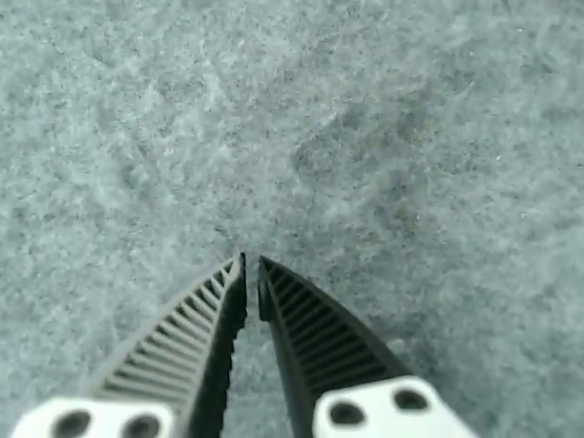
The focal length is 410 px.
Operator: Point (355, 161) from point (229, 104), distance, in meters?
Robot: Roughly 0.052 meters.
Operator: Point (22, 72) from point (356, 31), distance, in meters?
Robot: Roughly 0.130 meters.
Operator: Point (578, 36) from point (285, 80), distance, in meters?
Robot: Roughly 0.117 meters.
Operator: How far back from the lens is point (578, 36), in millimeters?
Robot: 161 millimeters, roughly.
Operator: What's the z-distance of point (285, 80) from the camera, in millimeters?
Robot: The depth is 157 millimeters.
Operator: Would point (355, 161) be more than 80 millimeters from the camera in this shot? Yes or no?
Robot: Yes
